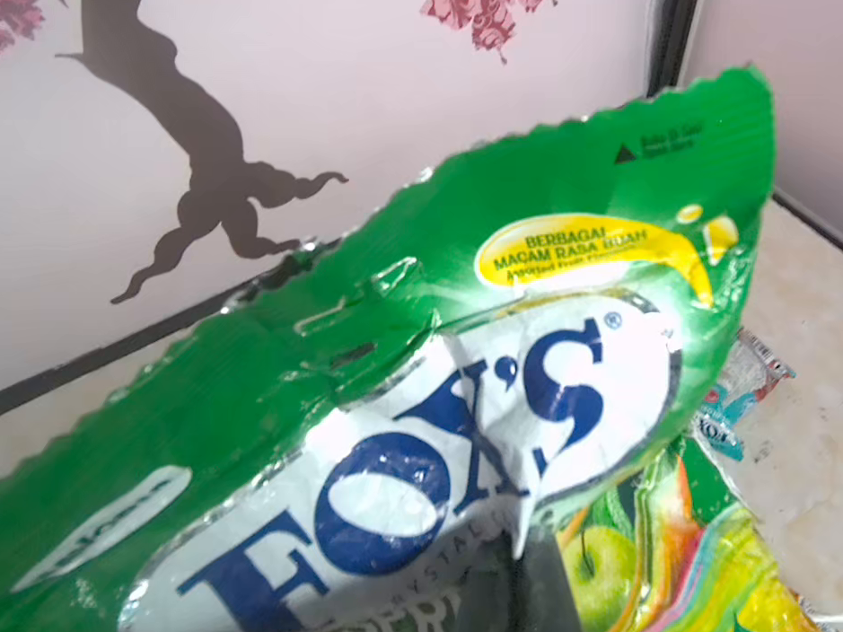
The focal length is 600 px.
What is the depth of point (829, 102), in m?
0.71
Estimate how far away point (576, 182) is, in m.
0.09
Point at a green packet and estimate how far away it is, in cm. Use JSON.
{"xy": [478, 358], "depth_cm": 8.9}
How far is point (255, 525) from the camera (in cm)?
8.3
